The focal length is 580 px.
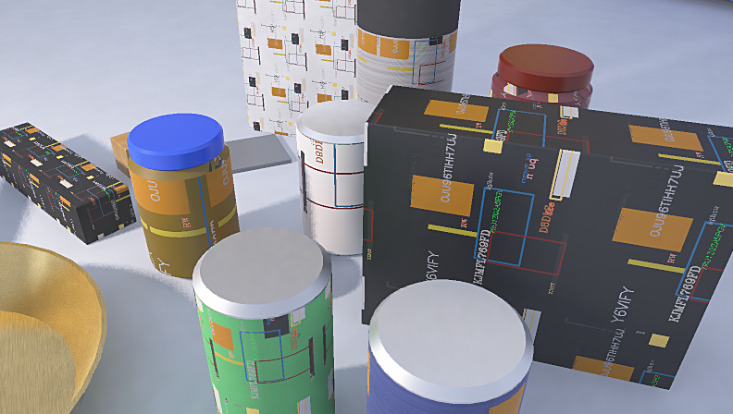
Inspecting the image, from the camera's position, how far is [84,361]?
358mm

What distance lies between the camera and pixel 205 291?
26.2cm

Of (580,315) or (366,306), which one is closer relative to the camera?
(580,315)

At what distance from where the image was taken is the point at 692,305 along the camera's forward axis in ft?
1.083

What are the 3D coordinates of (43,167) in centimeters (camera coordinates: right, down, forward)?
(-28.6, -3.5, 51.5)

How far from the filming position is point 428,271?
0.370 metres

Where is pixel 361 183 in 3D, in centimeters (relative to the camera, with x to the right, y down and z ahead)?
(-0.4, -1.8, 43.7)

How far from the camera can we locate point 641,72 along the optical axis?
0.850 metres

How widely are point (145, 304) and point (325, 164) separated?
0.547ft

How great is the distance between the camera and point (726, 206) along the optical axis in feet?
0.964

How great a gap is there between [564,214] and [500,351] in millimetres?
107

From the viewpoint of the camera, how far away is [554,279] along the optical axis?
0.347 metres

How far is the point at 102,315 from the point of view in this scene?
1.163ft

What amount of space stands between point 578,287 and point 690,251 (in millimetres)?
64

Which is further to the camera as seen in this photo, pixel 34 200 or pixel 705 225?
pixel 34 200

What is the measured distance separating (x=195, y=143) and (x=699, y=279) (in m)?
0.323

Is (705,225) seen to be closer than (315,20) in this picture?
Yes
